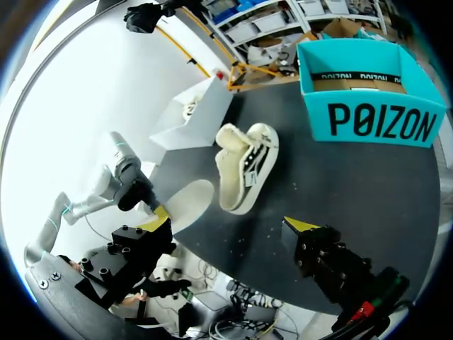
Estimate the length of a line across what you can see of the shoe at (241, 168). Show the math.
Real span ≈ 13.5 cm
Edges: (218, 168), (271, 168)
Span in the image = 271 - 218 = 53 px
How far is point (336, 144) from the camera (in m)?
0.29
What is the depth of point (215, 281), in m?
0.94
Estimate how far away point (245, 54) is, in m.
2.06
